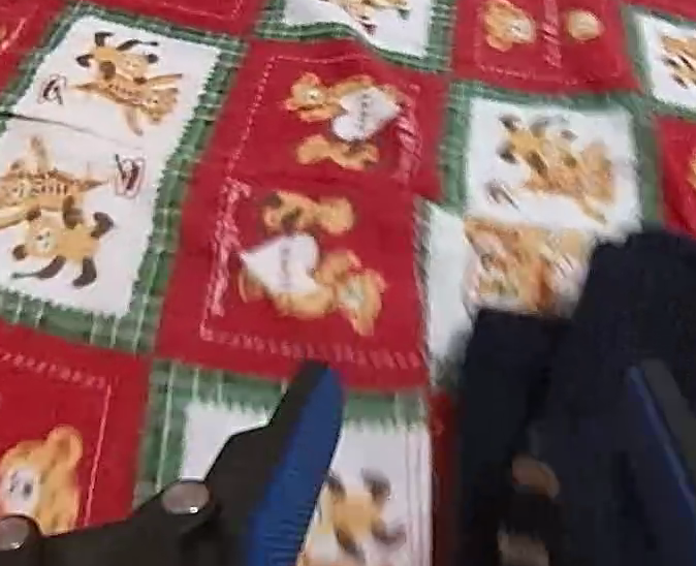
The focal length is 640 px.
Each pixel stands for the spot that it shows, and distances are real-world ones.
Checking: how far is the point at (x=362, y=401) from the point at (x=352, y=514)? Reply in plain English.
The point at (x=352, y=514) lies at a distance from the point at (x=362, y=401) of about 3.5 centimeters.
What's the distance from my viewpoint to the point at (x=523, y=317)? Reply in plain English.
The point at (x=523, y=317) sits 18.5 centimeters from the camera.
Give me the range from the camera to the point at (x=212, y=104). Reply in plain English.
The depth of the point at (x=212, y=104) is 24.2 centimeters.
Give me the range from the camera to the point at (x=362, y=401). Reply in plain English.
In this image, the depth of the point at (x=362, y=401) is roughly 18.7 centimeters.
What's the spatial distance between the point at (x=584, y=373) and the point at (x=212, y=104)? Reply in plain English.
The 3D distance between the point at (x=584, y=373) and the point at (x=212, y=104) comes to 17.2 centimeters.
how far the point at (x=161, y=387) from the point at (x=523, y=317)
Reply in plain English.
The direct distance between the point at (x=161, y=387) and the point at (x=523, y=317) works out to 11.0 centimeters.
